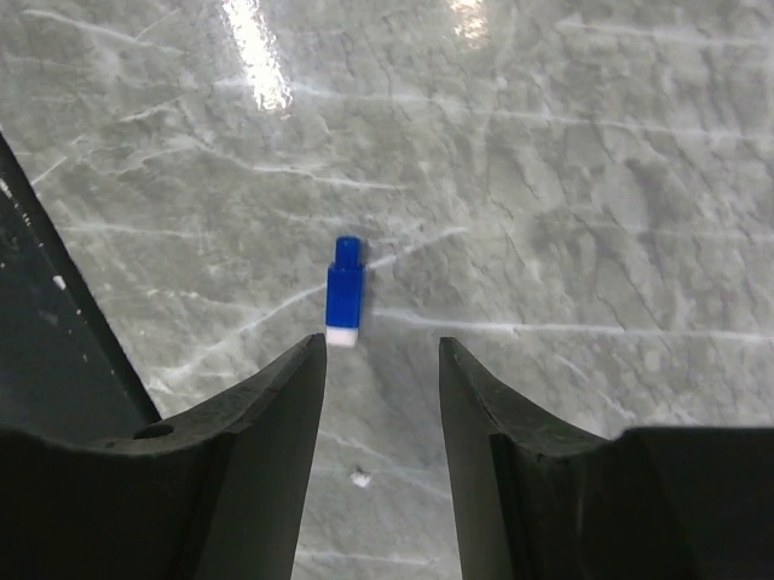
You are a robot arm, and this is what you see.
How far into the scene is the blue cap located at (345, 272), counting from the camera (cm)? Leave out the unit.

17.2

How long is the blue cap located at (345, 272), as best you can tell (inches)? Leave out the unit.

1.3

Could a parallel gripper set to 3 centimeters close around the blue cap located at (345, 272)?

yes

